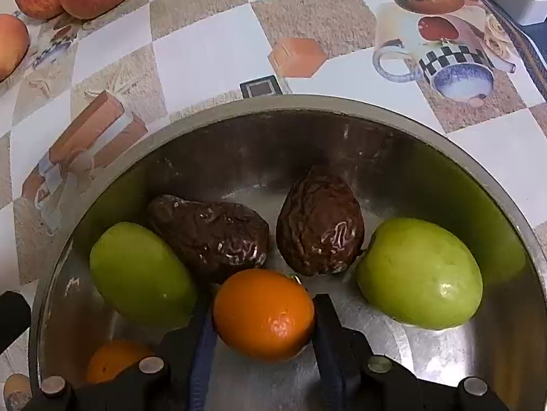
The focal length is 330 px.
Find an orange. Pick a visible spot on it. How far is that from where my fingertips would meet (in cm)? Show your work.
Where the fingertips would meet: at (262, 310), depth ≈ 12.9 cm
Orange: at (264, 315), depth ≈ 9.8 cm
Forward = object depth - fingertip depth = 9.8 - 12.9 = -3.1 cm
Right of the fingertips ≈ 0.0 cm
Down from the fingertips ≈ -0.7 cm
Total distance = √(forward² + right² + down²) = √((-3.1)² + 0.0² + (-0.7)²) = 3.2 cm
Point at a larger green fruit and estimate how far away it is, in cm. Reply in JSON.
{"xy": [419, 272], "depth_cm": 9.7}
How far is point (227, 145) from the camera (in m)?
0.136
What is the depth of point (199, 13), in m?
0.179
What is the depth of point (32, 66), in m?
0.218
